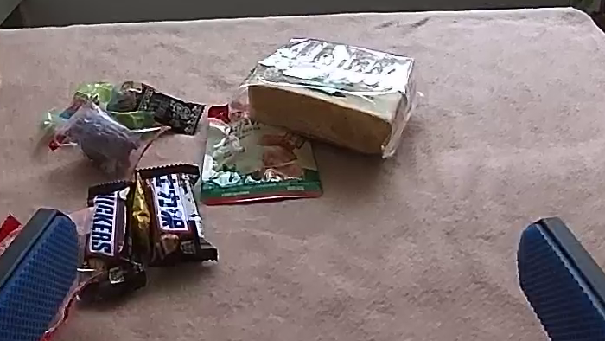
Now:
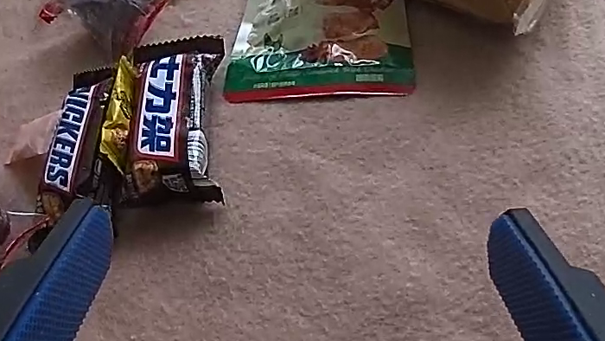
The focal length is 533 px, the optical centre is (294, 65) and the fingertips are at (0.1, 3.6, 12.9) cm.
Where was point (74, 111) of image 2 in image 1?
[105, 207]
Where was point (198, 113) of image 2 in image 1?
[195, 208]
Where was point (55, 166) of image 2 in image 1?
[98, 241]
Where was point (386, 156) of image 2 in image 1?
[312, 230]
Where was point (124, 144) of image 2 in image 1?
[149, 226]
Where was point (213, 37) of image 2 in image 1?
[189, 165]
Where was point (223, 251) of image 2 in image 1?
[222, 287]
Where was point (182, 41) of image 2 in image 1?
[170, 167]
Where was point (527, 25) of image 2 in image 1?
[389, 153]
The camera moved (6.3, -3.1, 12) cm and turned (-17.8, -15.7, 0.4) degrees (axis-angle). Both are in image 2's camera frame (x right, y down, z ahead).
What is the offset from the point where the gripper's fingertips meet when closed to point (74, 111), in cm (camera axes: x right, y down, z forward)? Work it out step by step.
Match in image 1: (105, 207)
Lens distortion: significant, but it mostly cancels in the depth
Corrected for the turn = (105, 207) rotated by (17.8, 15.7, -0.4) degrees = (263, 35)
Shift in x = 263 - 74 = 189 px
Pixels from centre = 263 - 294 = -31 px
Depth = (focal length × move right - pixels from centre × move ahead) / shift = (533 × 6.3 - (-31) × 12) / 189 = (3357.9 - (-372)) / 189 = 3729.9 / 189 = 19.7 cm
Right of the camera ≈ -8.7 cm
Down from the camera ≈ 1.8 cm
Offset = (right, down, depth) - fingertips = (-8.7, 1.8, 19.7) - (0.1, 3.6, 12.9) = (-8.8, -1.8, 6.8) cm
Between the fingers? no
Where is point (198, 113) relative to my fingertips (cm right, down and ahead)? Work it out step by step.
Match in image 1: (195, 208)
Lens distortion: small
Corrected for the turn = (195, 208) rotated by (17.8, 15.7, -0.4) degrees = (345, 38)
Shift in x = 345 - 198 = 147 px
Pixels from centre = 345 - 294 = 51 px
Depth = (focal length × move right - pixels from centre × move ahead) / shift = (533 × 6.3 - 51 × 12) / 147 = (3357.9 - 612) / 147 = 2745.9 / 147 = 18.7 cm
Right of the camera = (x - centre x) × depth / focal length = (198 - 294) × 18.7 / 533 = -3.4 cm
Down from the camera = (y - centre y) × depth / focal length = (113 - 65) × 18.7 / 533 = 1.7 cm
Offset = (right, down, depth) - fingertips = (-3.4, 1.7, 18.7) - (0.1, 3.6, 12.9) = (-3.5, -1.9, 5.8) cm
Between the fingers? no
